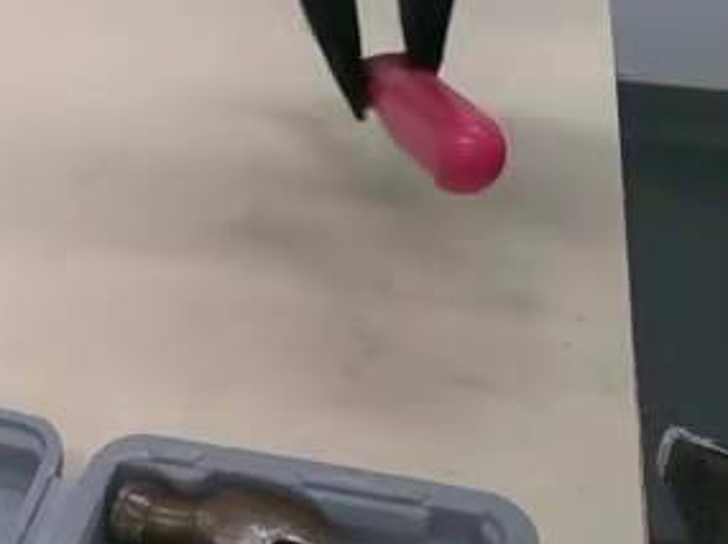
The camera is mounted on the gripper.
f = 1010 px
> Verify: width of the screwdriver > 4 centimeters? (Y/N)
N
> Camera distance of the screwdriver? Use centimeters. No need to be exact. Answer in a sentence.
The camera is 31 centimeters from the screwdriver.
